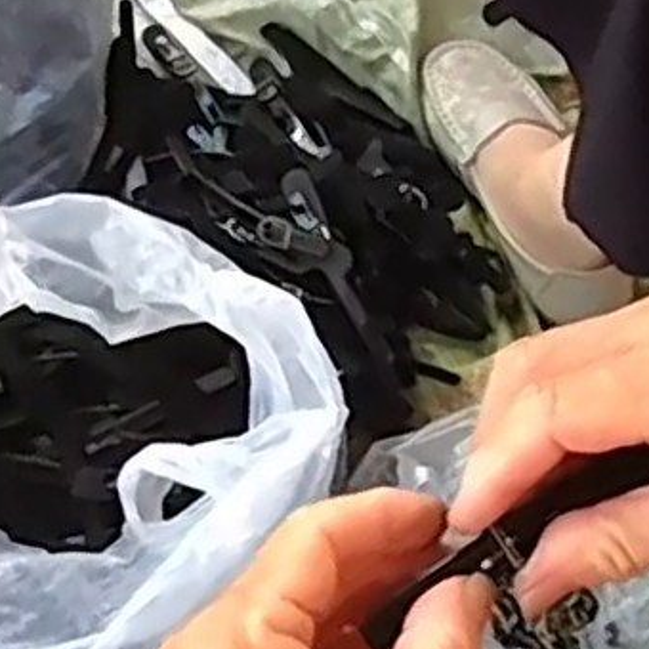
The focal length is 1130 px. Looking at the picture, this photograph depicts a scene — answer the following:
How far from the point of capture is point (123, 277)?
0.579 metres

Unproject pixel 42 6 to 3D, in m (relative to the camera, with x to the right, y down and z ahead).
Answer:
(-0.172, -0.194, 0.666)

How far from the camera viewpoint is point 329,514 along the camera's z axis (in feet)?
0.917

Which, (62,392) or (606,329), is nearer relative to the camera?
(606,329)

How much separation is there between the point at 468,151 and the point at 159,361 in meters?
0.238

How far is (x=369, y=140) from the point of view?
72.5 centimetres

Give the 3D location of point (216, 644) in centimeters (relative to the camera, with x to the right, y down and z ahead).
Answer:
(-2.4, 7.1, 25.7)

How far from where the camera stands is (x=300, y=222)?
64.6 centimetres

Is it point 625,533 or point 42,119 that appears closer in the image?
point 625,533

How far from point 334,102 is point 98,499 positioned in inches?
12.04

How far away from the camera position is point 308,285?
645 mm

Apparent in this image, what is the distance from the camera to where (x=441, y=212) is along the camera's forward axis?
2.278 ft

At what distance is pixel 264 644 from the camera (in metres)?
0.257

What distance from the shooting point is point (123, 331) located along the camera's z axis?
0.586 meters

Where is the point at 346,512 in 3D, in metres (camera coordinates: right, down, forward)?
(0.005, 0.045, 0.282)

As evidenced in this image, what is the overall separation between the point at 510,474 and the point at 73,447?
41.0cm

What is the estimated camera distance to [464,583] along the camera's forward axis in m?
0.286

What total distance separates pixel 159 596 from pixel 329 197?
26.0cm

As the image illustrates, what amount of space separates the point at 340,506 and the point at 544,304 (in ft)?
1.457

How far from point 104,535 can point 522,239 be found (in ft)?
0.984
